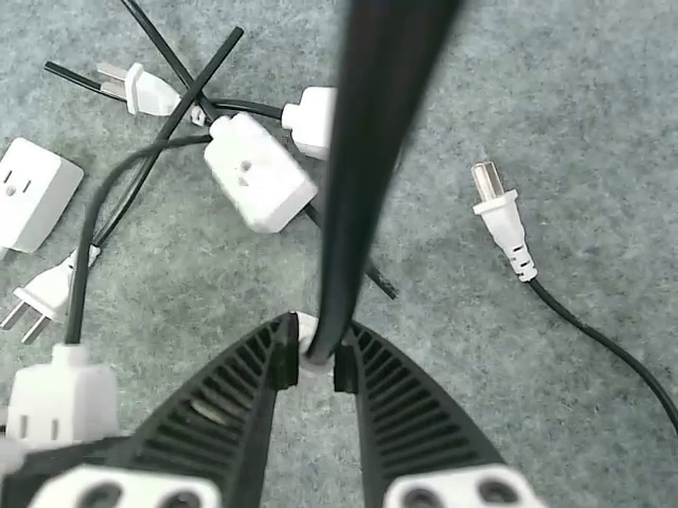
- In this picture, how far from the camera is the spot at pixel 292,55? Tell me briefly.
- Depth: 0.245 m.
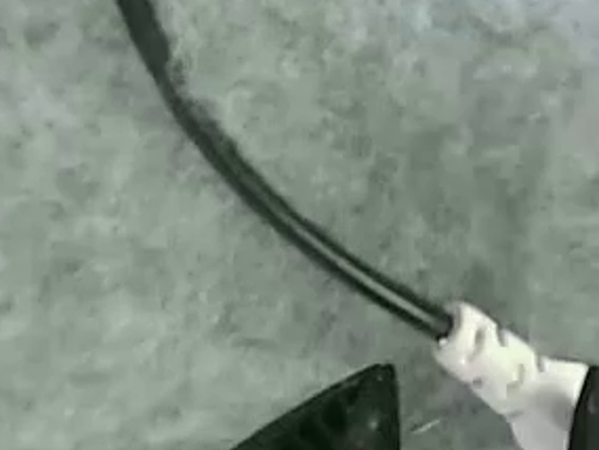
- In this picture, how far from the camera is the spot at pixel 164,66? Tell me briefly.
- Depth: 0.110 m.
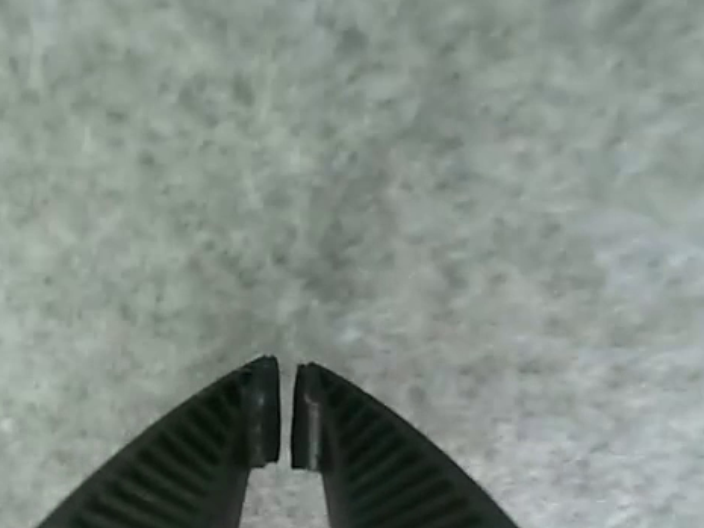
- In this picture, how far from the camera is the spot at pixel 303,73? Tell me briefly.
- Depth: 0.099 m.
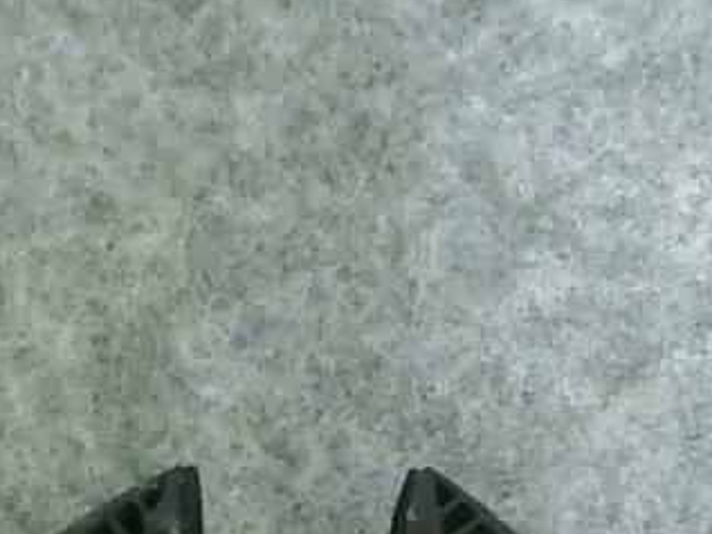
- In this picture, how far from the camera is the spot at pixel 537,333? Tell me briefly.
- Depth: 0.148 m.
